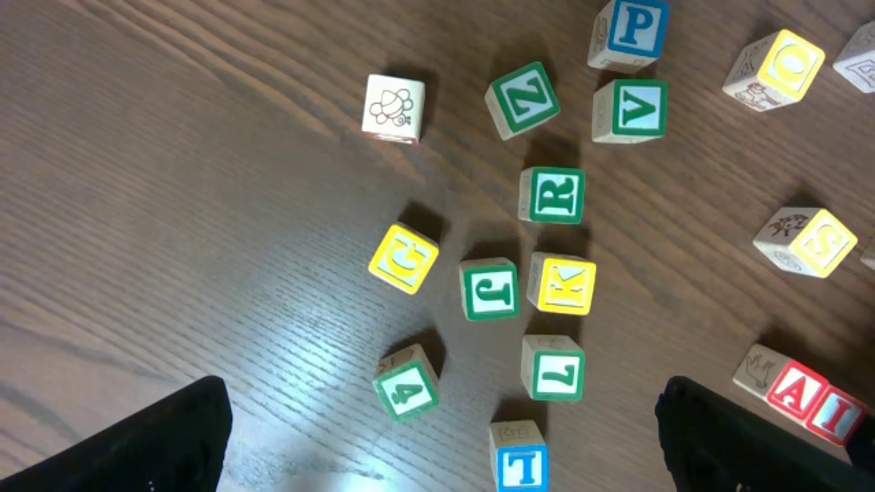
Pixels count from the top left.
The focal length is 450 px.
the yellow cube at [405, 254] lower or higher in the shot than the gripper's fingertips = Higher
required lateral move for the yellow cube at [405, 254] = Left
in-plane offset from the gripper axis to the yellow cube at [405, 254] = Left 2 cm, then down 4 cm
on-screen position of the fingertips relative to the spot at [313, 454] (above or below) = Above
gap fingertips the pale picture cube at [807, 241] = 26 cm
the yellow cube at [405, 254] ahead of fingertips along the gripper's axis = 15 cm
